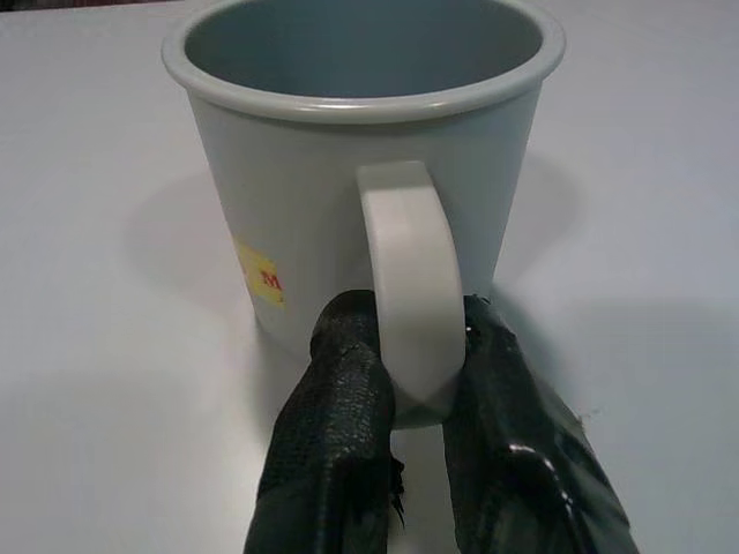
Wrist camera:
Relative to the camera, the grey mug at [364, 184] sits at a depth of 7.9 centimetres.
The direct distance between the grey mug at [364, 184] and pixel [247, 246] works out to 5.2 centimetres.
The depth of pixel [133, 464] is 13.0 centimetres.
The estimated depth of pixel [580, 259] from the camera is 18.4 centimetres.
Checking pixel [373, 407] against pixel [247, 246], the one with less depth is pixel [373, 407].
